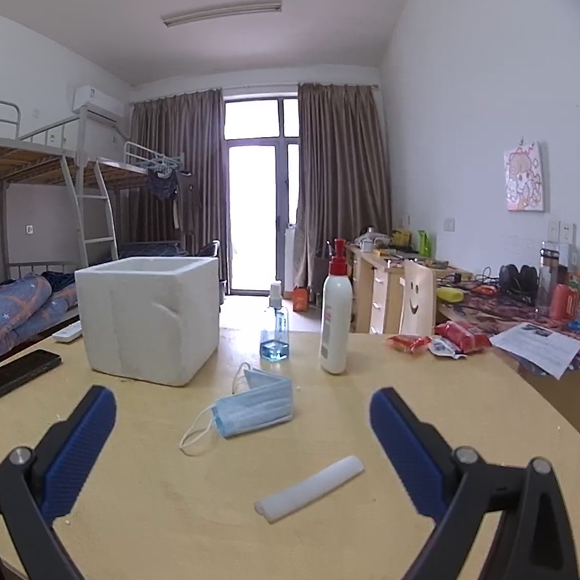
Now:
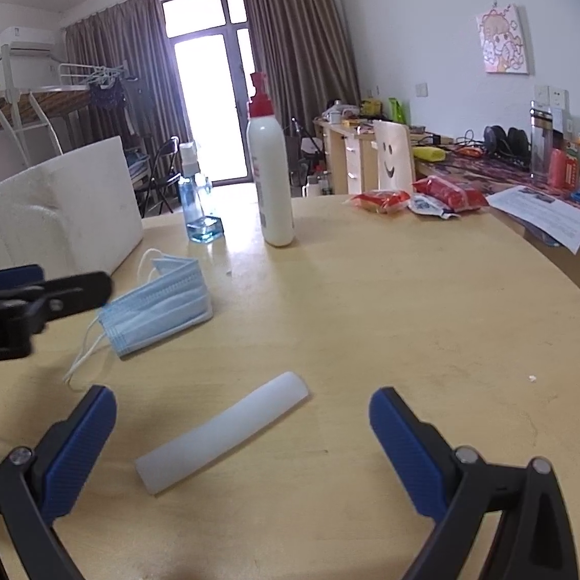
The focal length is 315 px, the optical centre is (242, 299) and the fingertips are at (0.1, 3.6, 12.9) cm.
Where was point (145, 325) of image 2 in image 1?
[249, 418]
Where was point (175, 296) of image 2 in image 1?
[272, 401]
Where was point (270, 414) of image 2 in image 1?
[341, 478]
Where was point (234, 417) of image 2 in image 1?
[318, 479]
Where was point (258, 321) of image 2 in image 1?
[324, 425]
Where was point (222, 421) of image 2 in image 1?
[314, 481]
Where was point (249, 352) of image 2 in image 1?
[321, 444]
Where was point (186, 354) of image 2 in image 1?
[276, 441]
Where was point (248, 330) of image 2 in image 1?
[318, 430]
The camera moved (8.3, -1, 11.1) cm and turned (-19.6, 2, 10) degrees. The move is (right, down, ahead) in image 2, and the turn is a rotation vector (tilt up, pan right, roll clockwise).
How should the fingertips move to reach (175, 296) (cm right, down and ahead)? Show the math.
Match in image 1: (272, 401)
Lens distortion: small
With the camera's turn undone = (272, 401) rotated by (19.6, -2, -10) degrees = (267, 285)
Parallax in x = 267 - 175 = 92 px
Pixels from centre = 267 - 242 = 25 px
Depth = (focal length * move right - pixels from centre * move ahead) / parallax = (315 * 8.3 - 25 * 11.1) / 92 = (2614.5 - 277.5) / 92 = 2337 / 92 = 25.4 cm
Right of the camera = (x - centre x) * depth / focal length = (175 - 242) * 25.4 / 315 = -5.4 cm
Down from the camera = (y - centre y) * depth / focal length = (296 - 299) * 25.4 / 315 = -0.2 cm
From the fingertips = (right, down, depth) - fingertips = (-5.4, -0.2, 25.4) - (0.1, 3.6, 12.9) = (-5.5, -3.8, 12.5) cm
Between the fingers? no
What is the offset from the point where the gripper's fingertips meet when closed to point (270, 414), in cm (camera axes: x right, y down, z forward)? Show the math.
Match in image 1: (341, 478)
Lens distortion: too large to triangulate
Depth ≈ 16.7 cm
Right of the camera ≈ 1.6 cm
Down from the camera ≈ 6.4 cm
From the fingertips = (right, down, depth) - fingertips = (1.6, 6.4, 16.7) - (0.1, 3.6, 12.9) = (1.5, 2.8, 3.8) cm
Between the fingers? no
